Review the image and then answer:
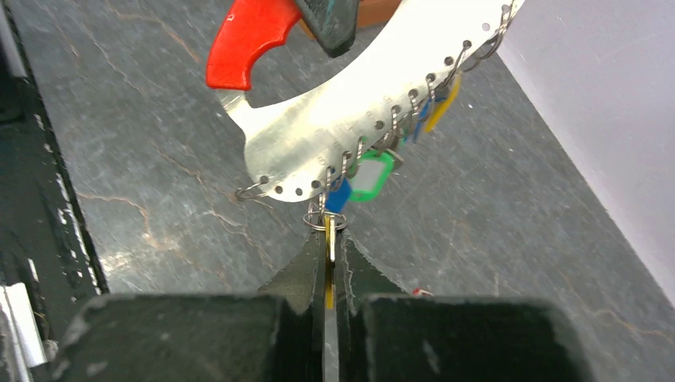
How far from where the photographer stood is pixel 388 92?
15.0cm

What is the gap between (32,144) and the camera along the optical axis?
331mm

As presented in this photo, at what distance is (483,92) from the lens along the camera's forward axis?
23.40 inches

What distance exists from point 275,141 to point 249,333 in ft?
0.432

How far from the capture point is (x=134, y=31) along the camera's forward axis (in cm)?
41.5

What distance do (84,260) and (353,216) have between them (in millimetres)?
274

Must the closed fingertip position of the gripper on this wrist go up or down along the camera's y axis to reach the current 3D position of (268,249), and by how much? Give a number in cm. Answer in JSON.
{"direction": "down", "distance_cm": 4.5}

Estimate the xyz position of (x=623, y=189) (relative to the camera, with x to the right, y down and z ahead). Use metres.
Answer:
(0.491, -0.004, 0.581)

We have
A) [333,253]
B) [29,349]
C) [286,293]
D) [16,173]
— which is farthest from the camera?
[16,173]

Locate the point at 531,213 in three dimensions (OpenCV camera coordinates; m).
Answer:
(0.299, 0.033, 0.523)

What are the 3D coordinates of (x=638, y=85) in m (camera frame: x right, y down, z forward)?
(0.462, -0.163, 0.521)

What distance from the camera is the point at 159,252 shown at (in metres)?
0.334

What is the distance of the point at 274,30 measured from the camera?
14.6 cm

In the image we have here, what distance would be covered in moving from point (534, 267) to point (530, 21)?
435 millimetres

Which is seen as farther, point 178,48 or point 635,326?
point 635,326

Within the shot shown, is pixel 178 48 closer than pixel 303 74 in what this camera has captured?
Yes

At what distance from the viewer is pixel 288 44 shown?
19.20 inches

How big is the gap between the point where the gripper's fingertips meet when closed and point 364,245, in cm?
26.7

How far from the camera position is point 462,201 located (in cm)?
48.6

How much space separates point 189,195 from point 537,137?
1.864 feet

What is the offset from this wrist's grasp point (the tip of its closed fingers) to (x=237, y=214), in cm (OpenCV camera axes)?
(-10.5, 0.7, 22.4)

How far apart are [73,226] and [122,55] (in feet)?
0.683

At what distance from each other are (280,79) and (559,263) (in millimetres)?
482

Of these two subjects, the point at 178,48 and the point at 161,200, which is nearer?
the point at 161,200

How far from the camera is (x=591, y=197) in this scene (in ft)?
1.926

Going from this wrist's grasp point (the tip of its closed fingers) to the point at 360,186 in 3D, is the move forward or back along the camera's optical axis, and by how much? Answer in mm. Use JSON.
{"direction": "forward", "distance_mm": 34}

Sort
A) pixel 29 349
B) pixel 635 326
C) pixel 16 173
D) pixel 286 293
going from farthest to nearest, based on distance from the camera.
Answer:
pixel 635 326 → pixel 16 173 → pixel 29 349 → pixel 286 293
